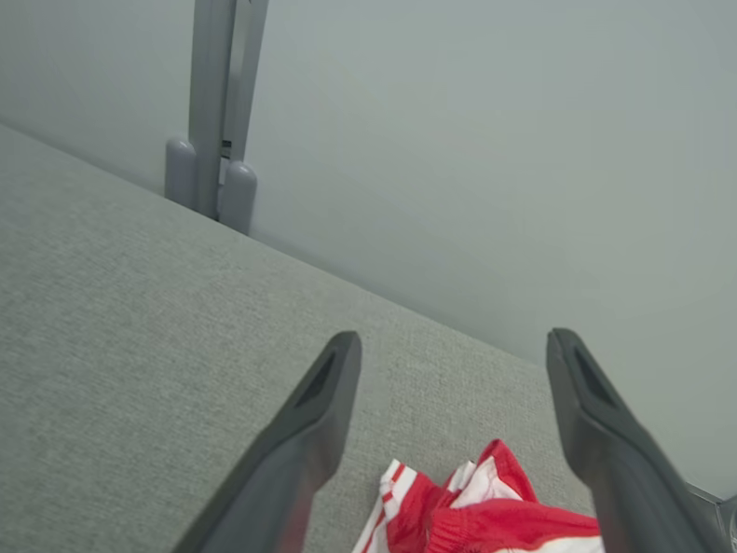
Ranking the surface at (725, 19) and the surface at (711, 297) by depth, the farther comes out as the surface at (711, 297).
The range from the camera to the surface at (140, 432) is 23.0 centimetres.
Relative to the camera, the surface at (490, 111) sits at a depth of 48.9 centimetres.
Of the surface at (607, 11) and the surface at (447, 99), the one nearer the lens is the surface at (607, 11).
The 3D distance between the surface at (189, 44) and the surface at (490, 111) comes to 34.2 centimetres.
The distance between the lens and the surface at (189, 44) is 55.5 centimetres.
